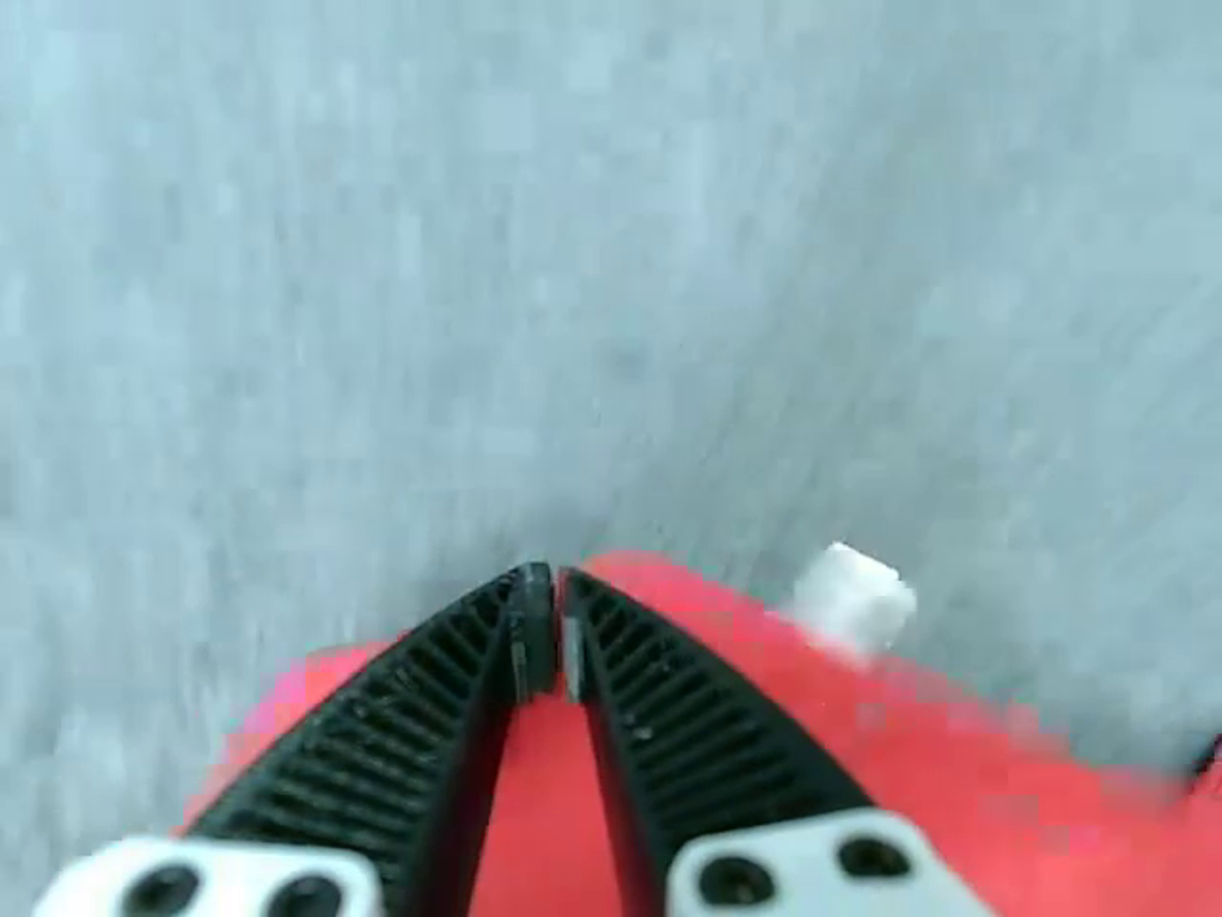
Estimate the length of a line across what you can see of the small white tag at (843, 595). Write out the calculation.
Physical size ≈ 2.4 cm
Opposite edges: (807, 568), (897, 636)
Size in pixels = √((897 - 807)² + (636 - 568)²) = 113 px
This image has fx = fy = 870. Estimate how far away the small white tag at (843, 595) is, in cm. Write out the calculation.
Depth = focal length × physical size / size in pixels = 870 × 2.4 / 113 = 18.5 cm
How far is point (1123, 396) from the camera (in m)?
0.20
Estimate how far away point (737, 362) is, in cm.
18.0
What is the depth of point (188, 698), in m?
0.17
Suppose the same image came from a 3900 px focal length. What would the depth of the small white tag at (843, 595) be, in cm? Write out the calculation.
Depth = focal length × physical size / size in pixels = 3900 × 2.4 / 113 = 82.8 cm
